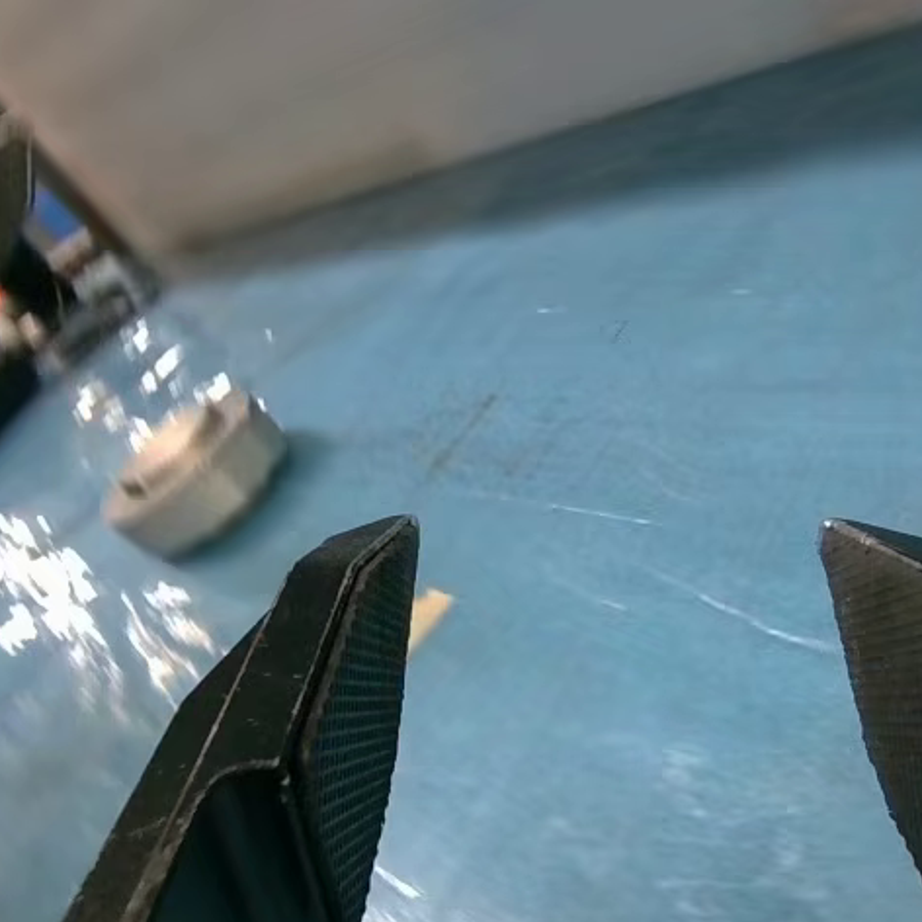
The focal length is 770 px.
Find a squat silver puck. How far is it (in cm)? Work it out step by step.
Pixel: (200, 473)
Edges: (131, 540), (262, 409)
Size in the image = sqrt((262 - 131)^2 + (540 - 409)^2) = 185 px
Real size: about 9.1 cm
Distance = focal length * real size / size in the image = 770 * 9.1 / 185 = 37.9 cm
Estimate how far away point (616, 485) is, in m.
0.269
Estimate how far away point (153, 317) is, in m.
0.811
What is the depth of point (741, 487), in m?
0.241
